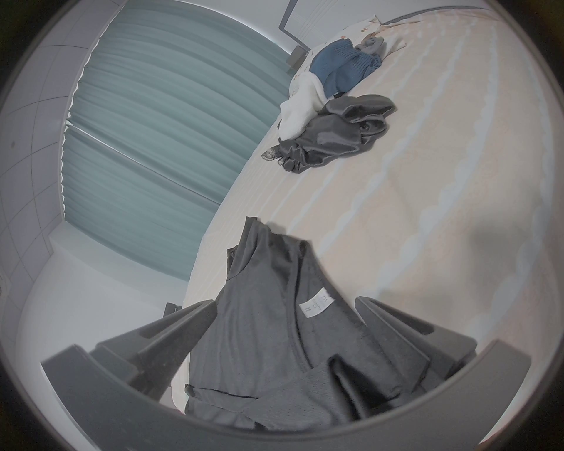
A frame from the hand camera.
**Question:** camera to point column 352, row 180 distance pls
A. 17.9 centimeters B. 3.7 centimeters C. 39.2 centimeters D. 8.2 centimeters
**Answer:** A.

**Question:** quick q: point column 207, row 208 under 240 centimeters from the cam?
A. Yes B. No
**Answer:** A.

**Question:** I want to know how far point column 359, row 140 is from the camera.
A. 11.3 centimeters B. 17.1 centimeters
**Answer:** B.

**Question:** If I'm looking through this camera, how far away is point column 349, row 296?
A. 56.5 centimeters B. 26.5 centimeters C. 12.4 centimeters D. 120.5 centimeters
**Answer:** C.

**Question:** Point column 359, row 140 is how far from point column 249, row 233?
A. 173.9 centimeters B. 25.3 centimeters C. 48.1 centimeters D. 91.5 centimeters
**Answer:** B.

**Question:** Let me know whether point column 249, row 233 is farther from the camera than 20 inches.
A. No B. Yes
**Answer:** A.

